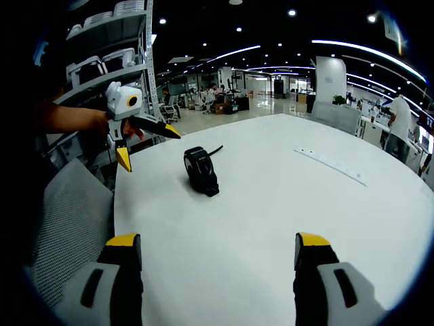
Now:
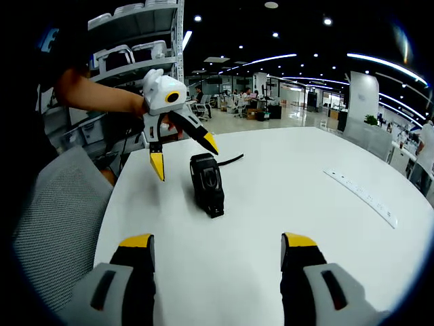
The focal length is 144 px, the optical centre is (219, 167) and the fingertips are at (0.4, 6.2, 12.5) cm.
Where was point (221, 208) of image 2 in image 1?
[217, 187]
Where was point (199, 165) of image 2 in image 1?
[194, 156]
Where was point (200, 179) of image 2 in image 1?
[197, 167]
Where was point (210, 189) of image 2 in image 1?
[206, 173]
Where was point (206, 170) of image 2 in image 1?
[201, 158]
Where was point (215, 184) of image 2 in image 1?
[209, 169]
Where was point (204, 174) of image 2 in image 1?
[200, 162]
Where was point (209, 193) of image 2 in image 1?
[205, 177]
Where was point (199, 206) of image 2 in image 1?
[196, 190]
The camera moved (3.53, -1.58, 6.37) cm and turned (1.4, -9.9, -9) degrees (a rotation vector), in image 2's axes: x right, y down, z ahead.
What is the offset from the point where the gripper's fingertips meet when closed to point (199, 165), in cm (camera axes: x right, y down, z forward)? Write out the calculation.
In image 1: (194, 156)
Lens distortion: small
With the camera's turn undone = (194, 156) rotated by (-1.4, 9.9, 9) degrees = (221, 158)
Disparity in x = 221 − 199 = 22 px
Pixels from centre = 221 − 219 = 2 px
Depth = (focal length × move right − pixels from centre × move ahead) / disparity = (144 × 3.53 − 2 × 6.37) / 22 = (508.32 − 12.74) / 22 = 495.58 / 22 = 22.5 cm
Right of the camera = (x − centre x) × depth / focal length = (199 − 219) × 22.5 / 144 = -3.1 cm
Down from the camera = (y − centre y) × depth / focal length = (165 − 167) × 22.5 / 144 = -0.3 cm
Offset = (right, down, depth) − fingertips = (-3.1, -0.3, 22.5) − (0.4, 6.2, 12.5) = (-3.5, -6.5, 10.0) cm
Would closing now pinch that exact spot? no
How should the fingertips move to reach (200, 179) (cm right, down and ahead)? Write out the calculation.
In image 1: (197, 167)
Lens distortion: small
With the camera's turn undone = (197, 167) rotated by (-1.4, 9.9, 9) degrees = (222, 169)
Disparity in x = 222 − 200 = 22 px
Pixels from centre = 222 − 219 = 3 px
Depth = (focal length × move right − pixels from centre × move ahead) / disparity = (144 × 3.53 − 3 × 6.37) / 22 = (508.32 − 19.11) / 22 = 489.21 / 22 = 22.2 cm
Right of the camera = (x − centre x) × depth / focal length = (200 − 219) × 22.2 / 144 = -2.9 cm
Down from the camera = (y − centre y) × depth / focal length = (179 − 167) × 22.2 / 144 = 1.8 cm
Offset = (right, down, depth) − fingertips = (-2.9, 1.8, 22.2) − (0.4, 6.2, 12.5) = (-3.3, -4.4, 9.7) cm
Would closing now pinch that exact spot? no
